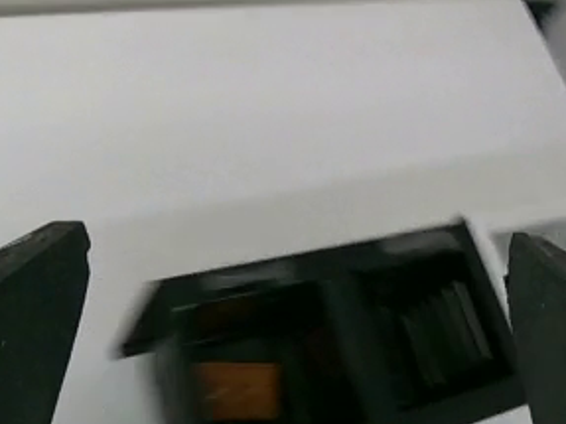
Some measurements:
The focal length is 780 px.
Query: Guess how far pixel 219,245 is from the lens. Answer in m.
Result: 0.53
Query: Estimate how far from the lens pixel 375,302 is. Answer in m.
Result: 0.48
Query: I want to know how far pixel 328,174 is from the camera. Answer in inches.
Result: 23
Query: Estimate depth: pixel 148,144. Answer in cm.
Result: 55
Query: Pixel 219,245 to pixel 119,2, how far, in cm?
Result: 20
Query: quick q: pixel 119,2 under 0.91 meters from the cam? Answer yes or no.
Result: Yes
